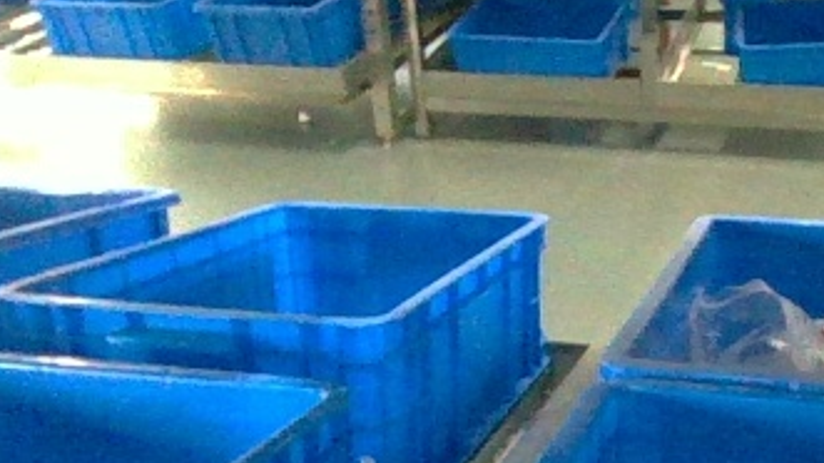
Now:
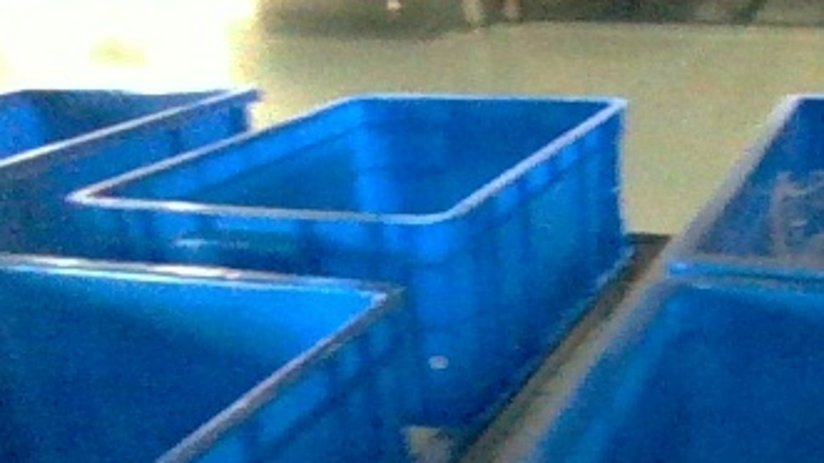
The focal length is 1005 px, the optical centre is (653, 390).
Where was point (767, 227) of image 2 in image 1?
[687, 337]
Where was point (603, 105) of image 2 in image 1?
[527, 220]
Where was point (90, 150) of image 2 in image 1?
[5, 247]
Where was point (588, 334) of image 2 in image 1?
[510, 438]
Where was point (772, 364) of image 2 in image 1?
[701, 462]
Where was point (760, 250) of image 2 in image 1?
[681, 357]
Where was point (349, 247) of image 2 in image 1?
[285, 347]
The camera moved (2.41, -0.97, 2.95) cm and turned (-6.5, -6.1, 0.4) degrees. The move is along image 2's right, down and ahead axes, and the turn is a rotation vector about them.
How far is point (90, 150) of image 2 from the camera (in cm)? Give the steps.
Same point in image 1: (5, 247)
Lens distortion: small
Corrected for the turn = (5, 247) rotated by (6.5, 6.1, -0.4) degrees = (134, 145)
Parallax in x = 134 - 90 = 44 px
Pixels from centre = 134 - 653 = -519 px
Depth = (focal length × move right - pixels from centre × move ahead) / parallax = (1005 × 2.41 - (-519) × 2.95) / 44 = (2422.05 - (-1531.05)) / 44 = 3953.1 / 44 = 89.8 cm
